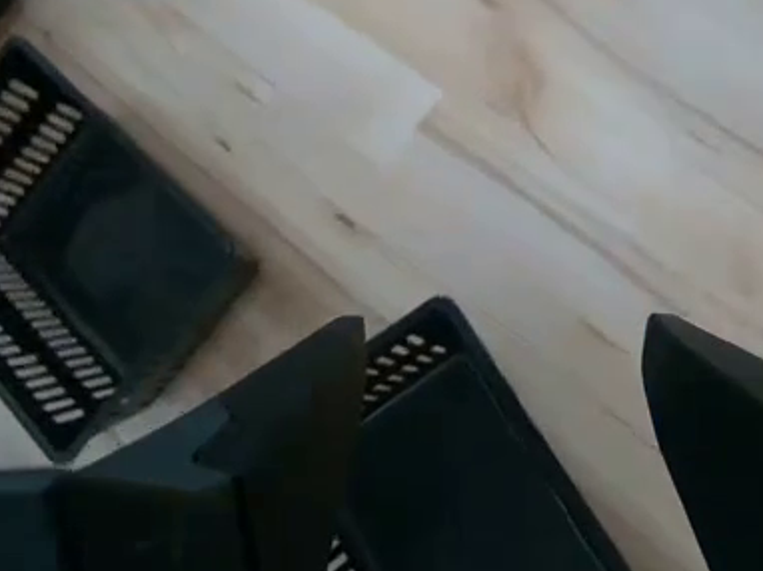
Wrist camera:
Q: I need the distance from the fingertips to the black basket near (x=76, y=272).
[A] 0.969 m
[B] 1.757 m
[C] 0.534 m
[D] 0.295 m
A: D
